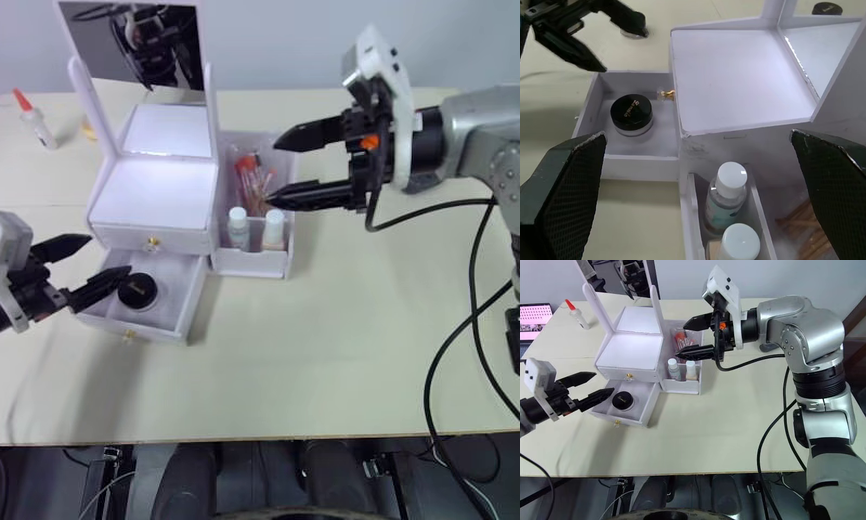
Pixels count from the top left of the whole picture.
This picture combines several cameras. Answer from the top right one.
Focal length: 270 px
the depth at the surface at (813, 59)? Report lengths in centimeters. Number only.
29.2
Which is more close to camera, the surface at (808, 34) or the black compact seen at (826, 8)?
surface at (808, 34)
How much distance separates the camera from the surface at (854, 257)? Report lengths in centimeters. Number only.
7.4
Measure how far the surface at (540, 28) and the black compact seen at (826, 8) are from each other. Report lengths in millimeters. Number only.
603
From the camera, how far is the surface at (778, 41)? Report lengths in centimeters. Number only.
31.7
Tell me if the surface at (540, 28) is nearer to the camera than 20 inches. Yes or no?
Yes.
